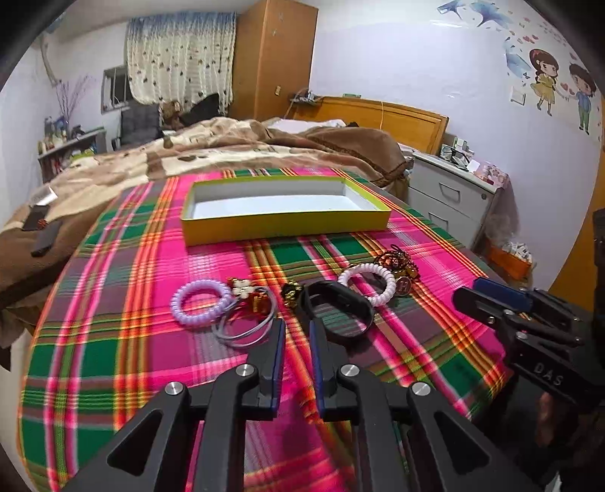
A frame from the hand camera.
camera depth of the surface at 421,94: 104.0 centimeters.
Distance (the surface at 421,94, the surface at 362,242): 147.2 centimeters.
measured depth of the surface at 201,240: 25.1 centimeters.
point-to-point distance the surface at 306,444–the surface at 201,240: 22.9 centimeters.
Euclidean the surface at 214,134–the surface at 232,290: 138.9 centimeters.
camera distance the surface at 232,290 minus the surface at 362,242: -10.0 centimeters.
